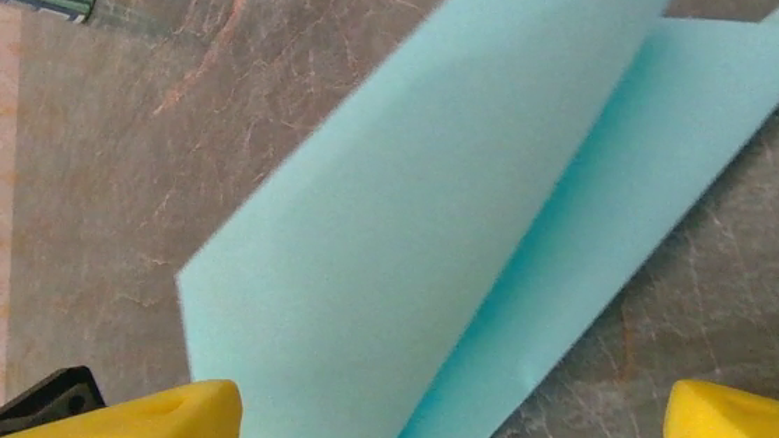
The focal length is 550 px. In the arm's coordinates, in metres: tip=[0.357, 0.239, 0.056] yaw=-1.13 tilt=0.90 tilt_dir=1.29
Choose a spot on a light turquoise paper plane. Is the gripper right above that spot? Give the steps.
Light turquoise paper plane: pixel (406, 225)
Where the gripper would land: (573, 371)
Error right in the picture ~ -0.017 m
Error up in the picture ~ 0.032 m
Picture right, in the arm's axes = (cos(yaw), sin(yaw)) = (cos(-1.13), sin(-1.13)) = (0.427, -0.904)
Picture up, in the arm's axes = (-sin(yaw), cos(yaw)) = (0.904, 0.427)
Move = error right * picture right + error up * picture up = -0.017 * (0.427, -0.904) + 0.032 * (0.904, 0.427) = (0.022, 0.029) m
New position = tip + move = (0.357, 0.239) + (0.022, 0.029) = (0.379, 0.268) m
Distance to move = sqrt(0.022**2 + 0.029**2) = 0.036 m
Lined up (within 0.02 m)? 0.036 >= 0.02, so no
